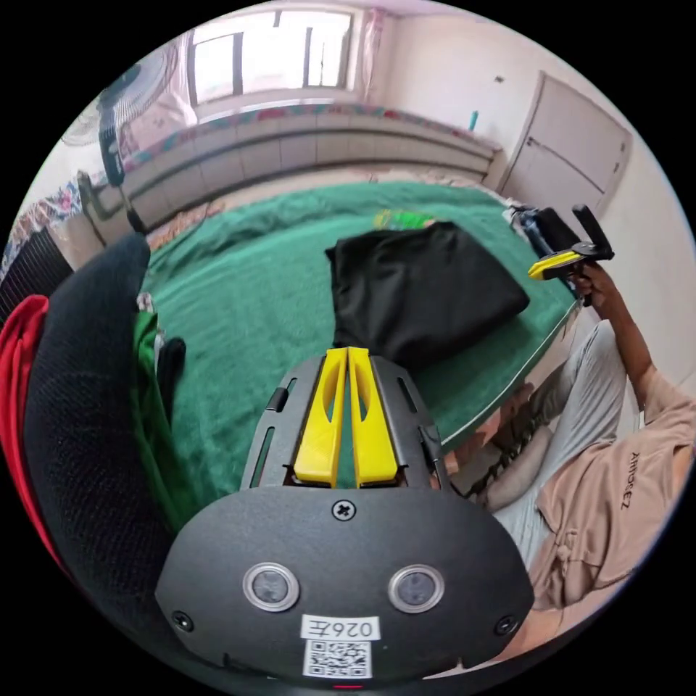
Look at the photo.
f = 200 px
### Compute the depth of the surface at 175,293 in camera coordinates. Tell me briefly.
Somewhere near 40.1 centimeters.

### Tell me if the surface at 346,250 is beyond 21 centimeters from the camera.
yes

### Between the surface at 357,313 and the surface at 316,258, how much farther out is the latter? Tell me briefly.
Roughly 10.8 centimeters farther from the camera.

